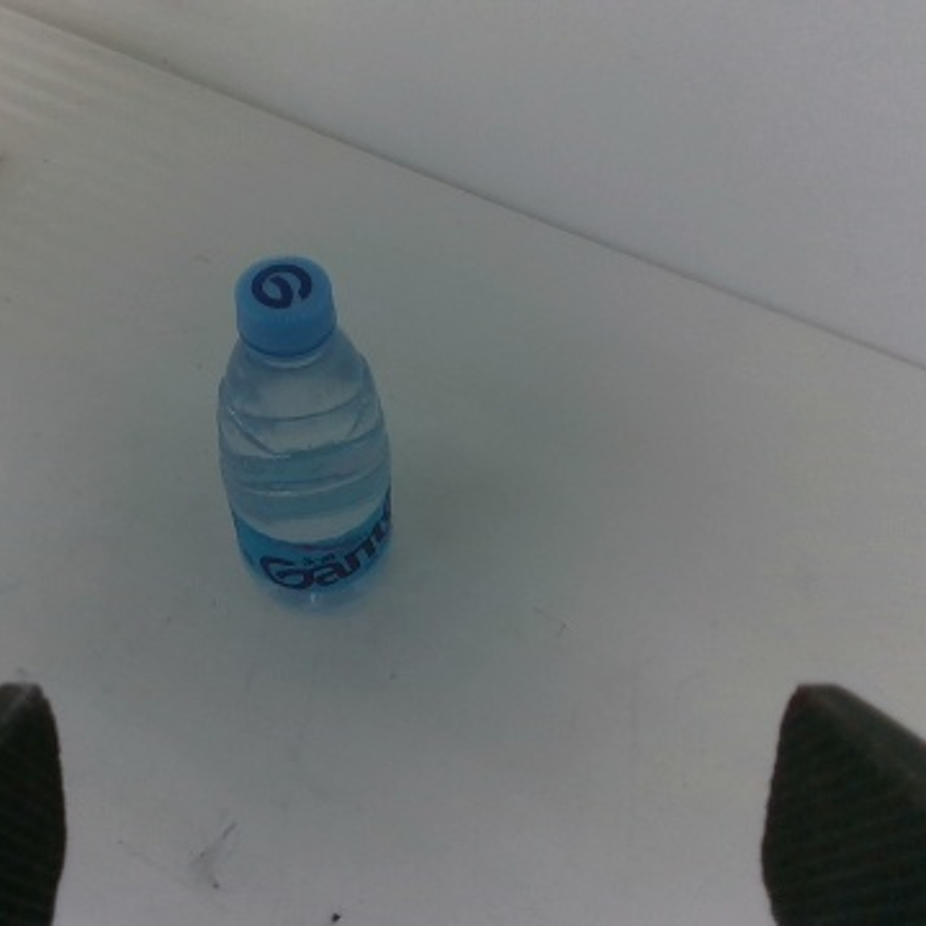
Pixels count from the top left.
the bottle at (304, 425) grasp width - 6.1 cm
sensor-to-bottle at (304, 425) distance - 40.3 cm
